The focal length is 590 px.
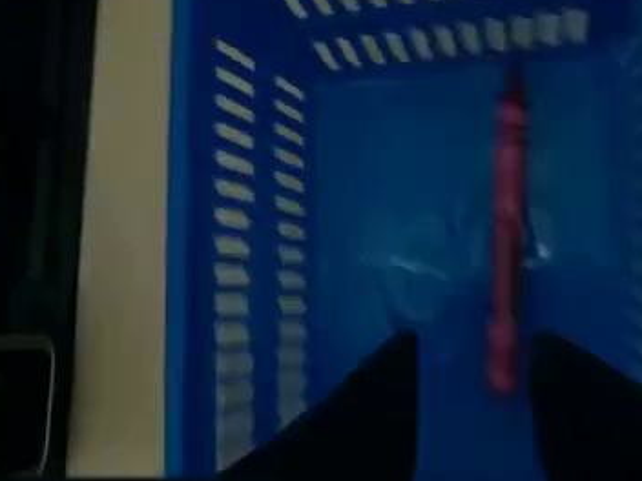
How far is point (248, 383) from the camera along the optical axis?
0.491ft

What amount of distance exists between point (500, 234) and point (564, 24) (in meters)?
0.058

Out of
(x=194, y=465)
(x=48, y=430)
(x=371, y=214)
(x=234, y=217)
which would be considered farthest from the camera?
(x=48, y=430)

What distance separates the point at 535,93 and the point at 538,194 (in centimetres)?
2.9

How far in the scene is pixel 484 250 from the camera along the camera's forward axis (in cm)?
16.3

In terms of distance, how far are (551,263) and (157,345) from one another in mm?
127

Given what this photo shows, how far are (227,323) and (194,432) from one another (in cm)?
2.6

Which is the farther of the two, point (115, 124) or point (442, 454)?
point (115, 124)

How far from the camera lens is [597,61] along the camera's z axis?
157mm

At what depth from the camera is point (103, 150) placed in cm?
21.7

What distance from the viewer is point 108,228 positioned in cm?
21.3

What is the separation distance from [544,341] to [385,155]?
95 millimetres

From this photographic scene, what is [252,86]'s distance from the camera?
16.2 cm

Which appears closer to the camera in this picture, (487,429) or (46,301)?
(487,429)

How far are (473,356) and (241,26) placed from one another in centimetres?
10.6

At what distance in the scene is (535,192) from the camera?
16.0 centimetres

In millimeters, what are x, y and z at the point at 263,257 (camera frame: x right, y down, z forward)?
(-14, 5, 159)

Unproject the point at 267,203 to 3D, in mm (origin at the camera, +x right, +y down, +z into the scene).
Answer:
(-14, -10, 164)

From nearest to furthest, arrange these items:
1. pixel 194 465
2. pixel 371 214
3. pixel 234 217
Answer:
1. pixel 194 465
2. pixel 234 217
3. pixel 371 214

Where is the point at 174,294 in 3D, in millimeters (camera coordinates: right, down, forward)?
(-31, 12, 135)

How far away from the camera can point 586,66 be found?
158mm

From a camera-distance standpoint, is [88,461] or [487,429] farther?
[88,461]

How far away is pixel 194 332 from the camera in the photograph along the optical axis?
0.135 metres
